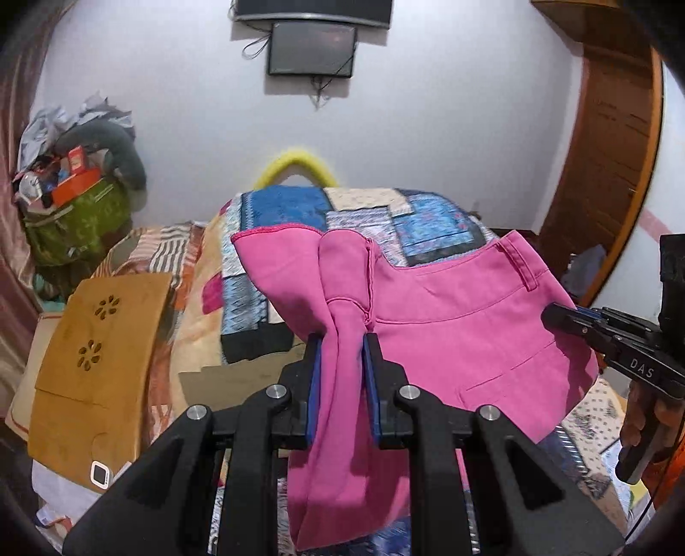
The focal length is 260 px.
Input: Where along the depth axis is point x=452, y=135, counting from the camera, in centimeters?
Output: Roughly 133.3 centimeters
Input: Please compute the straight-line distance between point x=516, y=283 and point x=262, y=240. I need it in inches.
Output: Roughly 7.2 inches
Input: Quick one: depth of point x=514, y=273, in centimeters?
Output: Roughly 17.7 centimeters
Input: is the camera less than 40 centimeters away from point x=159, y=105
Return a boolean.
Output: False
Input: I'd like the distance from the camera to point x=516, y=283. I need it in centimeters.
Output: Roughly 17.4 centimeters
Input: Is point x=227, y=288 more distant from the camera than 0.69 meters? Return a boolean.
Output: False
